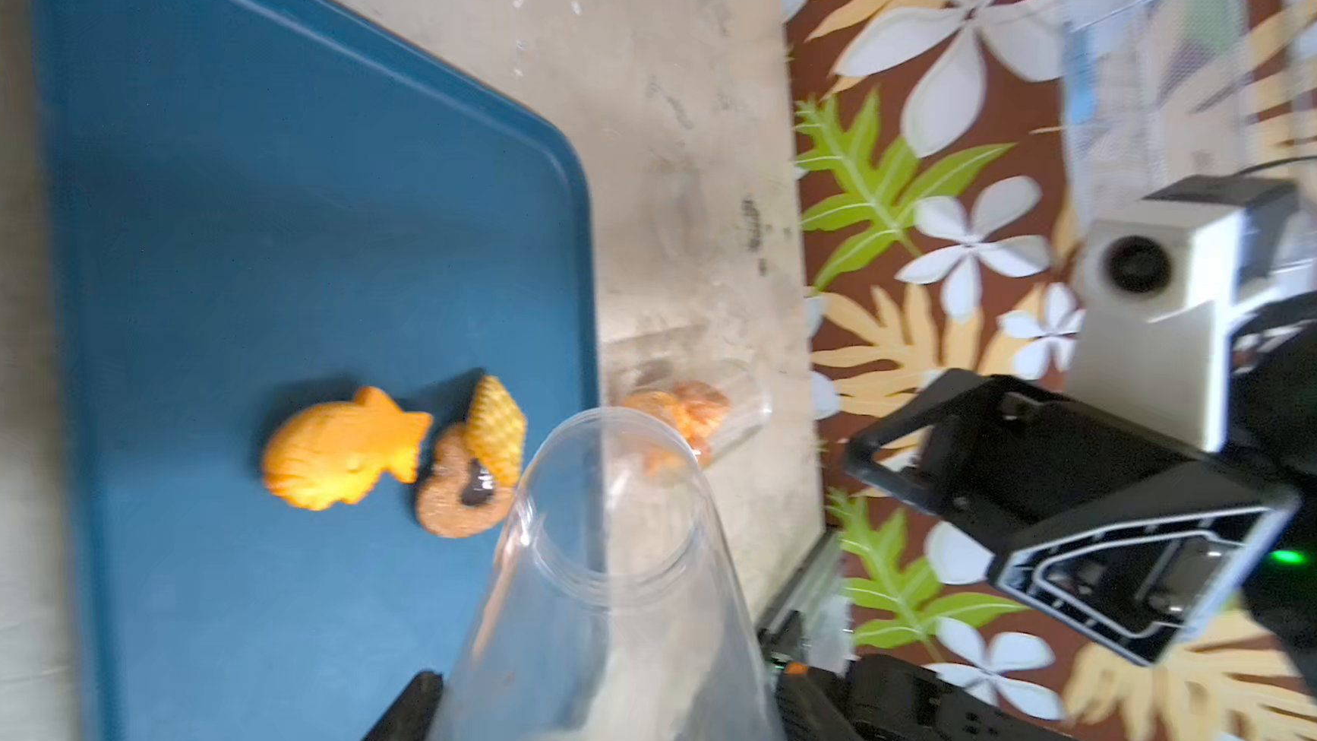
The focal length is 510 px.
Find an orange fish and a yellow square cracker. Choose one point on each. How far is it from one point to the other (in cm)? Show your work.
Orange fish: pixel (332, 451), depth ≈ 17.7 cm
Yellow square cracker: pixel (494, 419), depth ≈ 23.0 cm
Offset in the image plane ≈ 4.5 cm
Depth offset = 23.0 - 17.7 = 5.3 cm
Distance = sqrt(offset in the image plane^2 + depth offset^2) = sqrt(4.5^2 + 5.3^2) = 7.0 cm
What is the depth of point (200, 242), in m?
0.164
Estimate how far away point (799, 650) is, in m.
0.564
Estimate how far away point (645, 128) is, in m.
0.375
